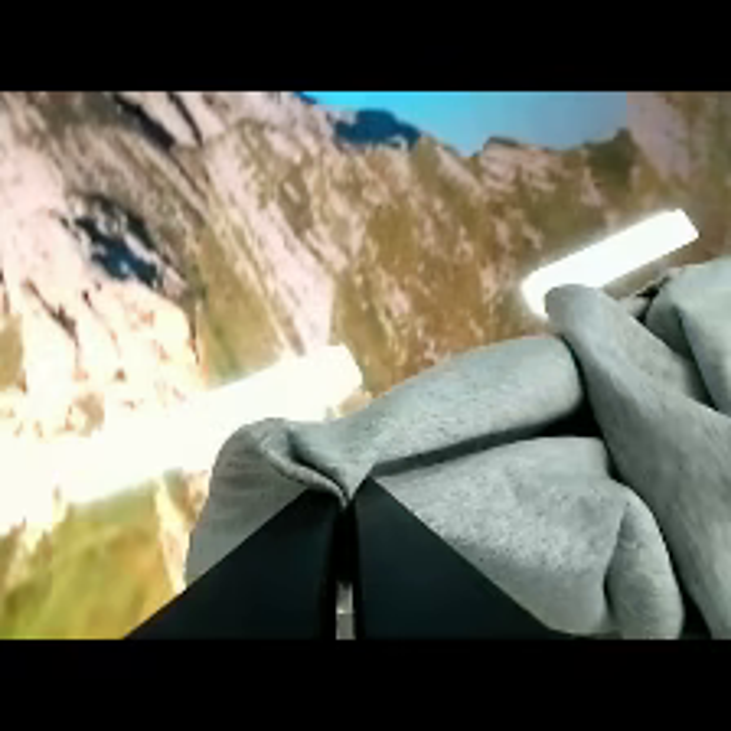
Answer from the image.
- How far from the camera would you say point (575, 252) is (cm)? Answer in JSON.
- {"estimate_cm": 80.0}
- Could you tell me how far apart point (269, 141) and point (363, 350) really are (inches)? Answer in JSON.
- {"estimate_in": 8.2}
